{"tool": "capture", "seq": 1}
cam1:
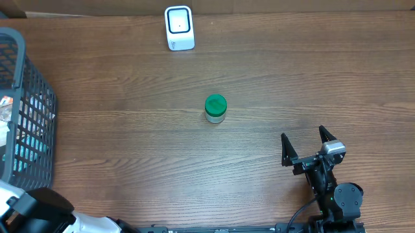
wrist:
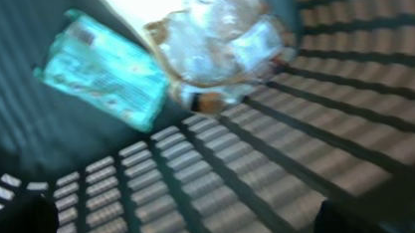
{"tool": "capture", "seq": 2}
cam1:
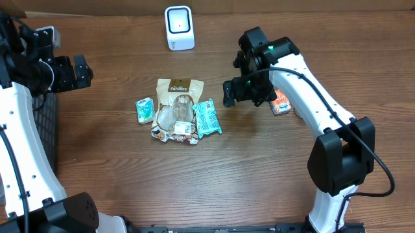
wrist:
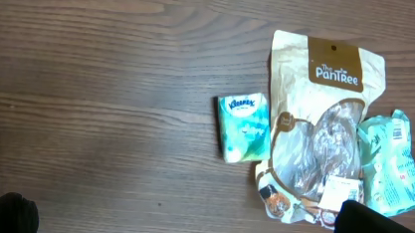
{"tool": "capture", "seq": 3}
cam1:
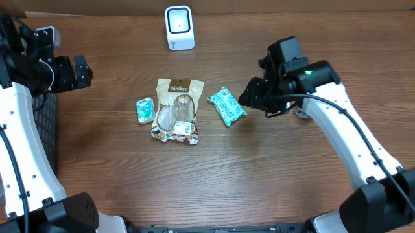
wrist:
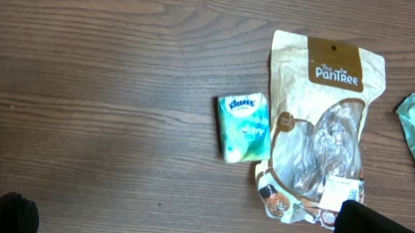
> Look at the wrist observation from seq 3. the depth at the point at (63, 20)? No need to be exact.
About 35 centimeters.
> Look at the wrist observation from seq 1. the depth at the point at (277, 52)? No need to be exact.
About 35 centimeters.
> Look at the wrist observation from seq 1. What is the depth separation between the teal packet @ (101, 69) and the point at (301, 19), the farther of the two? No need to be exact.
About 6 centimeters.
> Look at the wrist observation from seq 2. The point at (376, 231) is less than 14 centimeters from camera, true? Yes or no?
Yes.
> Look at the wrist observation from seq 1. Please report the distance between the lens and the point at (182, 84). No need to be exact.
About 33 centimeters.
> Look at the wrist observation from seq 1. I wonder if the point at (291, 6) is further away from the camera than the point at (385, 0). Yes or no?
Yes.
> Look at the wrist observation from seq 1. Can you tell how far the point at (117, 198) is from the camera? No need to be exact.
About 25 centimeters.
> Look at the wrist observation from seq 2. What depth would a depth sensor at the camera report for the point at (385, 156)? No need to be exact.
About 41 centimeters.
